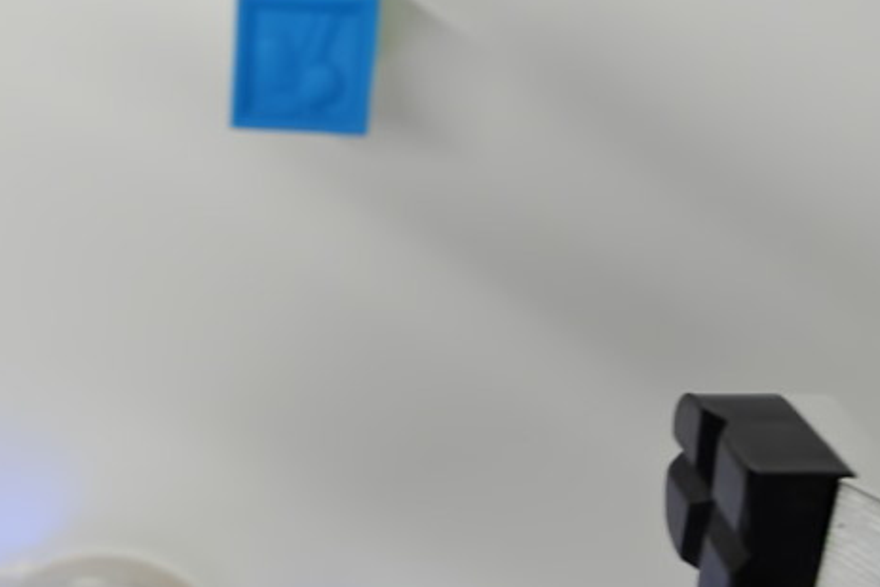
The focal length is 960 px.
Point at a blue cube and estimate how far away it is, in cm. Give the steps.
Position in the image: (308, 16)
Opposite edges: (238, 45), (374, 51)
Span in pixels = sqrt((374 - 238)**2 + (51 - 45)**2) = 136 px
Physical span ~ 5.1 cm
Distance from the camera = focal length * physical span / span in pixels = 960 * 5.1 / 136 = 36.0 cm
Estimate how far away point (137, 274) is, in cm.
49.7
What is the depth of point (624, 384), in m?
0.514
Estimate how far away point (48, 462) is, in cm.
52.8
